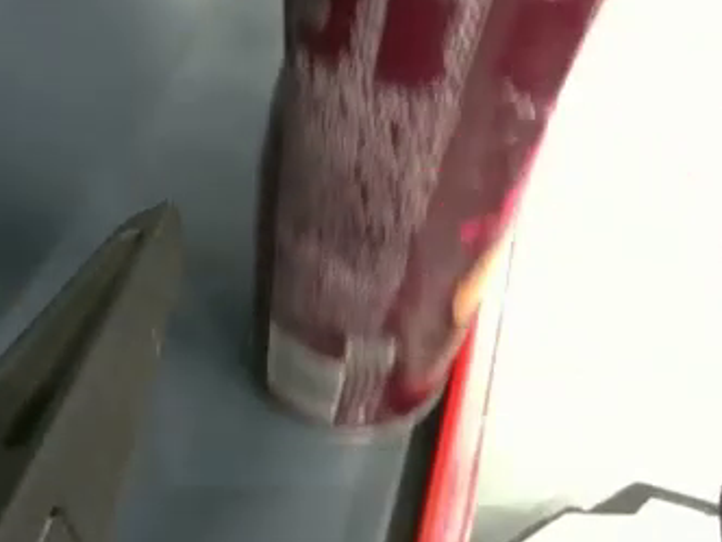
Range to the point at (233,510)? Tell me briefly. Approximately 0.204 m.
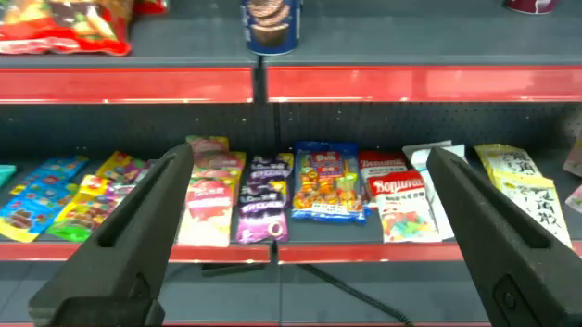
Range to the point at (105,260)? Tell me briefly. Approximately 0.073 m.
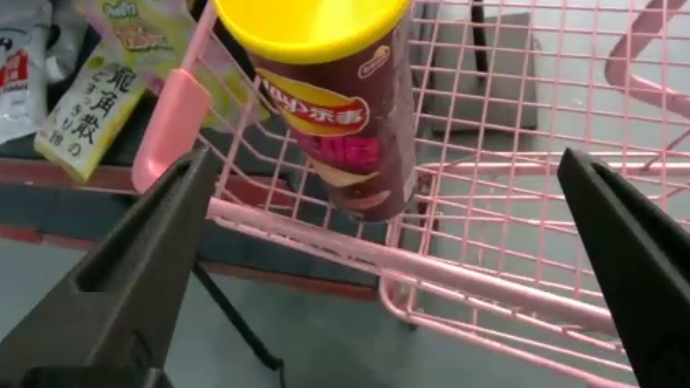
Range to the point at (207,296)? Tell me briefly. Approximately 1.034 m.
